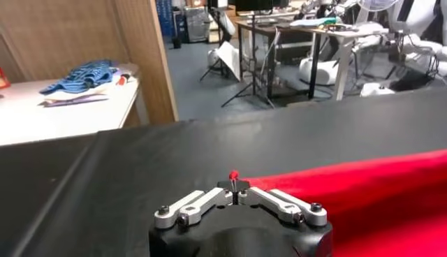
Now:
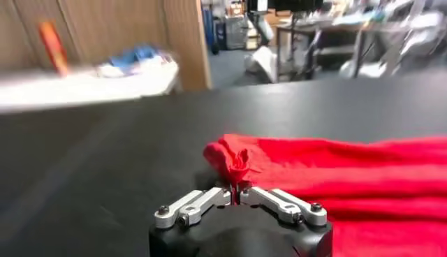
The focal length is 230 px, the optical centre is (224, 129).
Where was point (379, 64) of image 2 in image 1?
[333, 63]
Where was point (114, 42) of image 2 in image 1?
[62, 54]
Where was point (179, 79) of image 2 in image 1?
[139, 91]
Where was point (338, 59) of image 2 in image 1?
[296, 54]
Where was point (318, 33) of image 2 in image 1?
[277, 34]
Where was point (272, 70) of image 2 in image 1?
[235, 68]
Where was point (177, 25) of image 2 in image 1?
[134, 36]
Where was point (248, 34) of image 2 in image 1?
[209, 28]
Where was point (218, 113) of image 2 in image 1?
[184, 160]
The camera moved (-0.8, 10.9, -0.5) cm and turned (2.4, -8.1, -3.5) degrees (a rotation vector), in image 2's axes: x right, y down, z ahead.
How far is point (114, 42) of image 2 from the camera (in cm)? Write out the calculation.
Match in image 1: (62, 54)
Lens distortion: small
Corrected for the turn = (62, 54) rotated by (-2.4, 8.1, 3.5) degrees = (112, 62)
Shift in y = 62 − 42 = 20 px
Pixels from centre = 62 − 129 = -67 px
Depth = (focal length × move down − pixels from centre × move ahead) / shift = (230 × 10.9 − (-67) × (-0.5)) / 20 = (2507 − 33.5) / 20 = 2473.5 / 20 = 123.7 cm
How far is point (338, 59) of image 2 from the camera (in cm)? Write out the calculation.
Match in image 1: (296, 54)
Lens distortion: small
Corrected for the turn = (296, 54) rotated by (-2.4, 8.1, 3.5) degrees = (337, 66)
Shift in y = 66 − 59 = 7 px, too small to triangulate
Depth ≈ 370.3 cm
